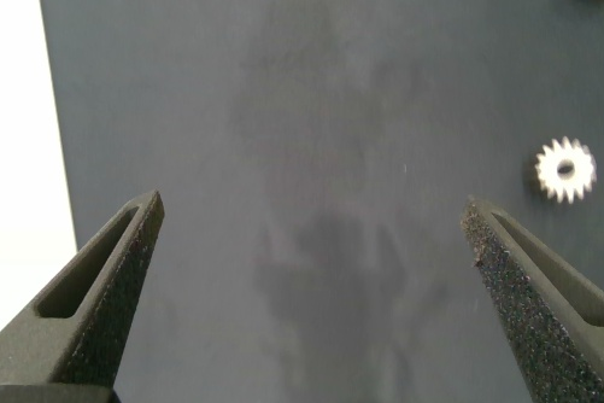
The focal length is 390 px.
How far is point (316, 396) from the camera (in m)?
0.358
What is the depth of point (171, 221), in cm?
37.2
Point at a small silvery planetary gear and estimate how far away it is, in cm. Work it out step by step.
Location: (564, 167)
Endpoints: (538, 179), (594, 162)
Span in the image = √((594 - 538)² + (179 - 162)²) = 59 px
Real span ≈ 4.4 cm
Depth = focal length × real span / span in the image = 390 × 4.4 / 59 = 29.1 cm
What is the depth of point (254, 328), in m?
0.364
